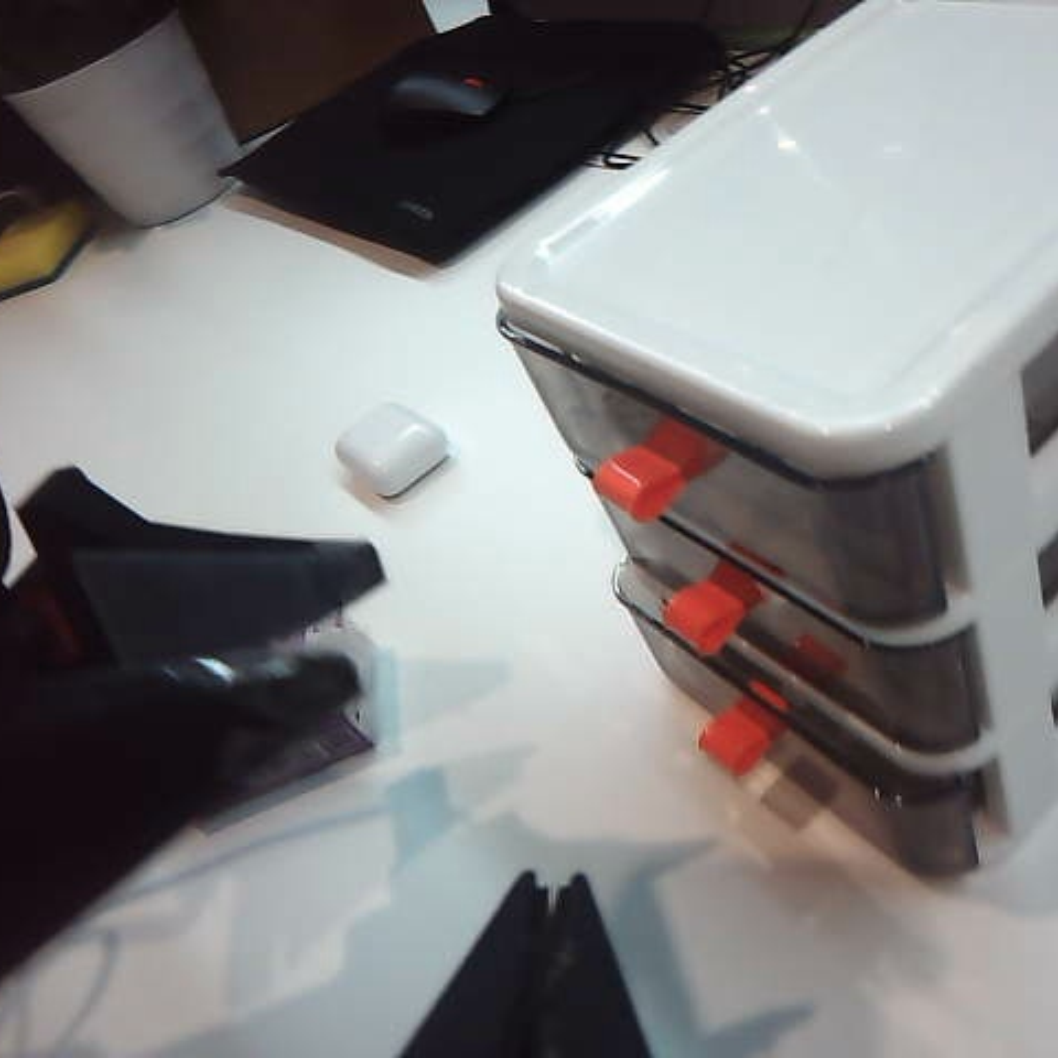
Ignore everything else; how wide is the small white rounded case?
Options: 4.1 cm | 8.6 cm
4.1 cm
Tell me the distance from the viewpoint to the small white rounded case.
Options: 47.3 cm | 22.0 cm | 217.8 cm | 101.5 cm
47.3 cm
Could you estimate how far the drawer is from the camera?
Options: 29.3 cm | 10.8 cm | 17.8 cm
17.8 cm
